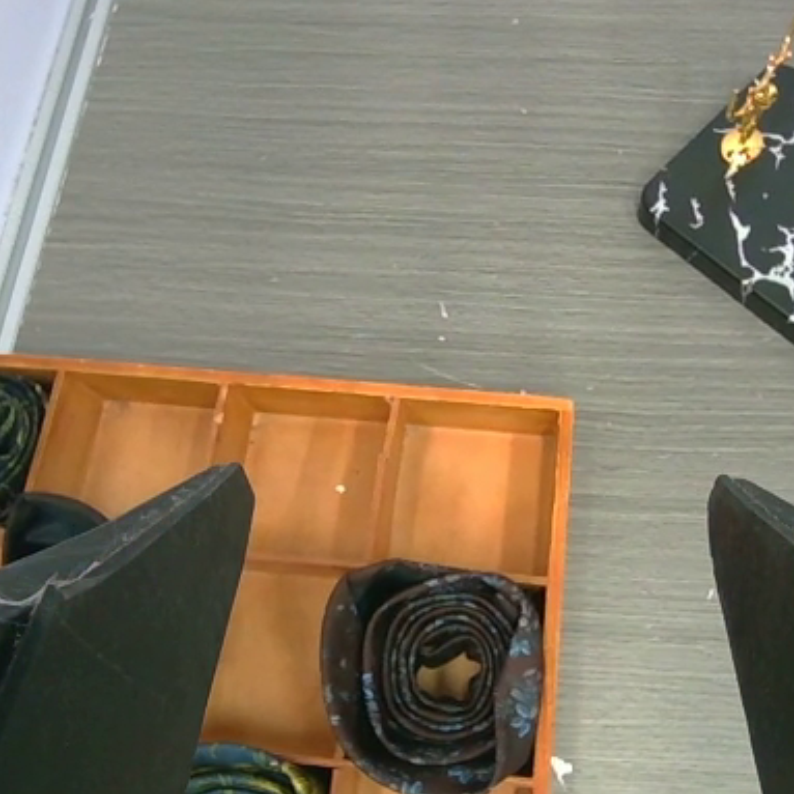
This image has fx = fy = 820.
<question>If the gripper moves 200 millimetres in the direction it points, is it still short of the tray near (413, 448), or not? Reply YES or NO.</question>
<answer>NO</answer>
<question>To grab the tray near (413, 448), do I steer left or right?</question>
<answer>left</answer>
